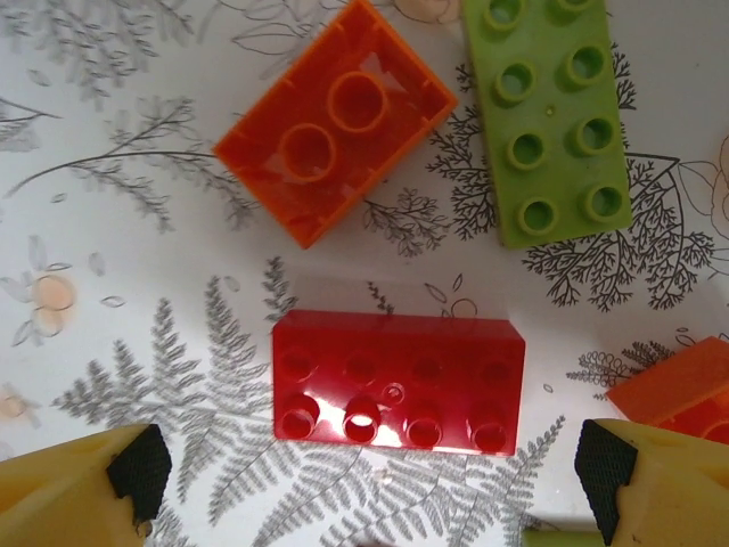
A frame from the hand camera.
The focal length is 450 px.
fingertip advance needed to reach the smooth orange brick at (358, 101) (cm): 4.1
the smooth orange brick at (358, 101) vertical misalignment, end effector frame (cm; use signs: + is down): -6.4
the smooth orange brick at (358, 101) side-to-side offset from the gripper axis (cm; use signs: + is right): -0.3
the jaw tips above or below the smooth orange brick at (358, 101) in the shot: below
